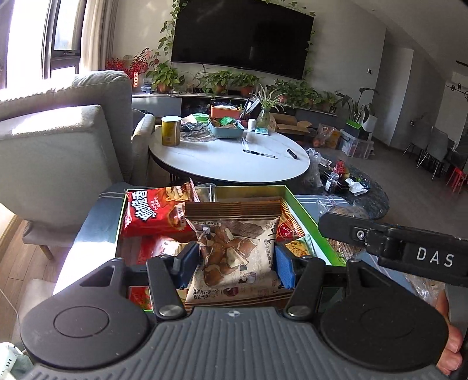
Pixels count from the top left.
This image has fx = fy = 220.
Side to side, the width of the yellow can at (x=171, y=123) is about 3 in.
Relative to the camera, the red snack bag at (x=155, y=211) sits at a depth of 10 in.
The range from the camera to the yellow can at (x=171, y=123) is 33 in.
